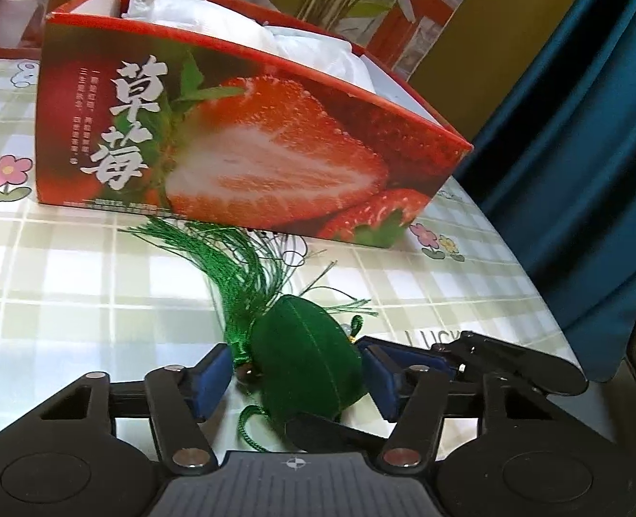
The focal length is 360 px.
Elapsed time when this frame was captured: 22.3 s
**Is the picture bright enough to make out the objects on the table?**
Yes, it's well lit

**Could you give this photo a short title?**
Gripper reaching for green tasseled pouch

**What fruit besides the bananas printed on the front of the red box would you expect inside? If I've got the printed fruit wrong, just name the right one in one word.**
Strawberries

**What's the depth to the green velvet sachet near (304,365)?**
133 millimetres.

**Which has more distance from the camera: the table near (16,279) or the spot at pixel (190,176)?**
The spot at pixel (190,176).

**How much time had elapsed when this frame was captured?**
22.3 s

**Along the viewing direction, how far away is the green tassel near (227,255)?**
222 millimetres.

